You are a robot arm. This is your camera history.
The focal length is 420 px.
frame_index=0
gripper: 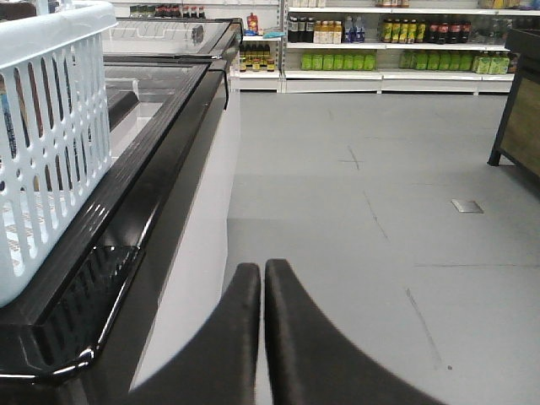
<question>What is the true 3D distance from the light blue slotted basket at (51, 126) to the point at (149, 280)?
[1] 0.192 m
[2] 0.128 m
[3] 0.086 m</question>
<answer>2</answer>
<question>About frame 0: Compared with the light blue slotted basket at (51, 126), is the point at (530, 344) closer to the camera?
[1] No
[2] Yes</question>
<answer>1</answer>
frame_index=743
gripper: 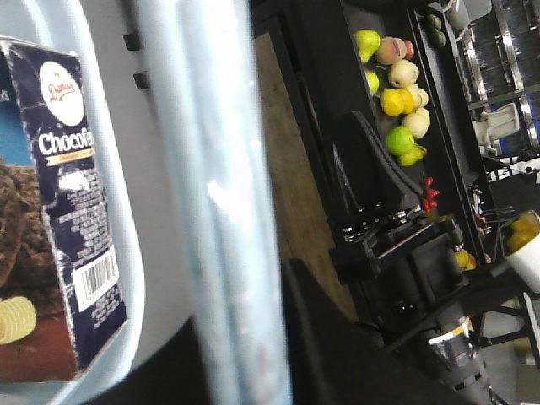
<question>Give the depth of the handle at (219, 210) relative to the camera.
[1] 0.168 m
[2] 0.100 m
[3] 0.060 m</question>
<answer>3</answer>
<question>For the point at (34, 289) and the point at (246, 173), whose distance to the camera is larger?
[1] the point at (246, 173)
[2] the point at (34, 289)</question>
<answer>2</answer>
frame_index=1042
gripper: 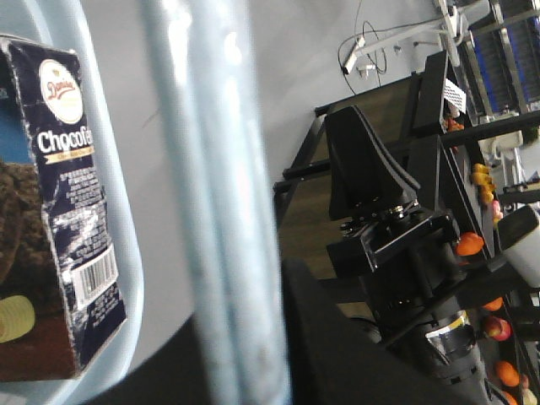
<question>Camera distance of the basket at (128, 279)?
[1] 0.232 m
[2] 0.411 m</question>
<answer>1</answer>
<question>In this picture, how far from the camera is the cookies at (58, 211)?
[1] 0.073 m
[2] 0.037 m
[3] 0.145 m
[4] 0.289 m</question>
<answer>3</answer>
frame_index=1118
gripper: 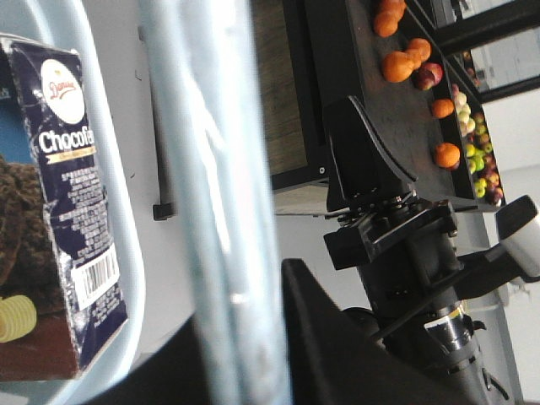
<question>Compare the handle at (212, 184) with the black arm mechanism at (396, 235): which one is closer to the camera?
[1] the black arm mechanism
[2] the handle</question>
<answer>2</answer>
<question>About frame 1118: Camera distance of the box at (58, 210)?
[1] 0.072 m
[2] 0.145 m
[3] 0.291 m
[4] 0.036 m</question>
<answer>2</answer>
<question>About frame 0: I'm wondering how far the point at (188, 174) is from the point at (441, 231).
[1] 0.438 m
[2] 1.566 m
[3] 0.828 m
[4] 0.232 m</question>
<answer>2</answer>
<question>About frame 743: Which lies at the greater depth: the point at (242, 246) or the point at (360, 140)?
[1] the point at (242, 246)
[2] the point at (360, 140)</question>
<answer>2</answer>
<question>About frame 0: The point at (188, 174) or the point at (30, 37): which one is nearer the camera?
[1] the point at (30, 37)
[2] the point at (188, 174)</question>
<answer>1</answer>
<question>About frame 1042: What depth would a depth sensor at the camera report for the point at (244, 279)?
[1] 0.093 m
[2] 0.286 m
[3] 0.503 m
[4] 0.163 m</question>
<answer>1</answer>
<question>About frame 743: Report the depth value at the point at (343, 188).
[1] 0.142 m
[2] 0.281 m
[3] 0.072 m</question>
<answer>2</answer>
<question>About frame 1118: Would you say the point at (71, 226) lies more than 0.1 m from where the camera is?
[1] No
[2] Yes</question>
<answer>2</answer>
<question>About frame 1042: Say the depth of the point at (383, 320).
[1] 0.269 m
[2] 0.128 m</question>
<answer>1</answer>
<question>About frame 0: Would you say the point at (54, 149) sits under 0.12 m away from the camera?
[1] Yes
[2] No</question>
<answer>2</answer>
